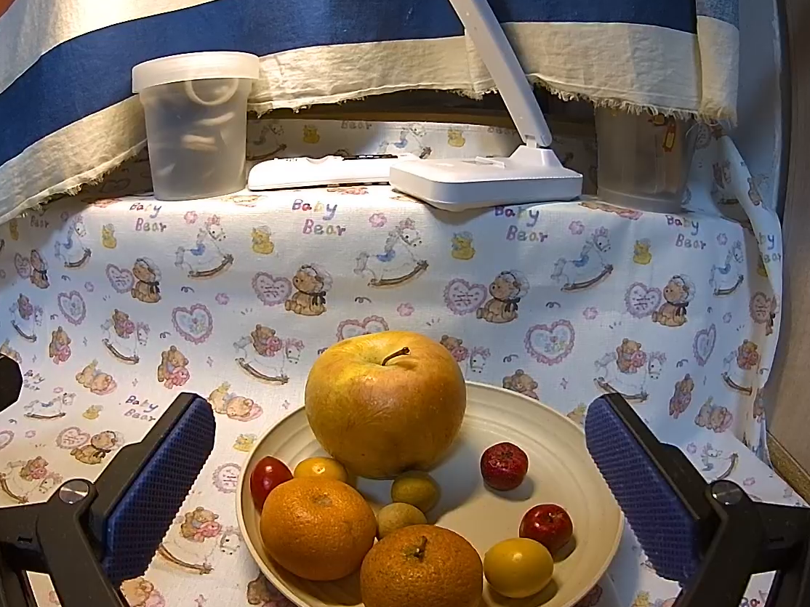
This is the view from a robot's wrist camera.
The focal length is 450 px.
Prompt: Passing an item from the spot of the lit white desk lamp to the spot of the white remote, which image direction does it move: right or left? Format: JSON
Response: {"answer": "left"}

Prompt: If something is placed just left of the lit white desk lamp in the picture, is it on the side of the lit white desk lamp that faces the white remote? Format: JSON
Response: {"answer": "yes"}

